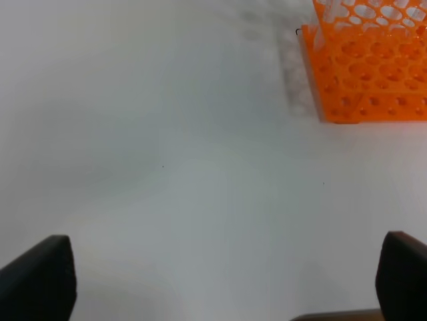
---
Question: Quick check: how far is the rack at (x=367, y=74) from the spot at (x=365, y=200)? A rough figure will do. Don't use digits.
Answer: fourteen centimetres

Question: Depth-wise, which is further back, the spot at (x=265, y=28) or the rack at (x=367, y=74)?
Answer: the spot at (x=265, y=28)

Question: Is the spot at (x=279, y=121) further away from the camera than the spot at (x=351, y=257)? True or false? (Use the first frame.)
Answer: true

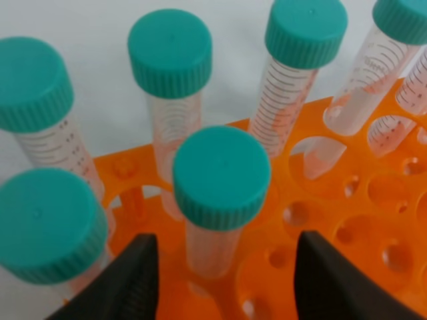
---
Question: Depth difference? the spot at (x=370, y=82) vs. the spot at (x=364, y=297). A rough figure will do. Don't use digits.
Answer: seven centimetres

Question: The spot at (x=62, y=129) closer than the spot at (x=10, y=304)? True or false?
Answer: true

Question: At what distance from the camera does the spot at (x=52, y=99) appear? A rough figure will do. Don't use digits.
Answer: eight centimetres

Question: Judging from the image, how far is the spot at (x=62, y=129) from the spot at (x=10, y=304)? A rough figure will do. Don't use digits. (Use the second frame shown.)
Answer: thirteen centimetres

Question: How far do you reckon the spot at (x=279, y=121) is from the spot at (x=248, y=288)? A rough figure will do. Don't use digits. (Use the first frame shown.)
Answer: eighteen centimetres

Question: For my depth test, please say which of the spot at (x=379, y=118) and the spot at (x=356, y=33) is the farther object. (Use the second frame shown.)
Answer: the spot at (x=356, y=33)

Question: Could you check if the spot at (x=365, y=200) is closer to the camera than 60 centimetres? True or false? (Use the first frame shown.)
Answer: true

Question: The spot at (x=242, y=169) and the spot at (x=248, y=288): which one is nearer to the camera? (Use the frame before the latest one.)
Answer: the spot at (x=248, y=288)

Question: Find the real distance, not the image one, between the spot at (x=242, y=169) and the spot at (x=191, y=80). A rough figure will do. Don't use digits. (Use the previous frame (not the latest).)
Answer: thirteen centimetres

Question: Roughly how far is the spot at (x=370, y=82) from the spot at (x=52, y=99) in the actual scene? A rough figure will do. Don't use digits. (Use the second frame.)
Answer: eleven centimetres

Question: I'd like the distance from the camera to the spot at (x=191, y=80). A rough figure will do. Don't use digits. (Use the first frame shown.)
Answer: forty-six centimetres

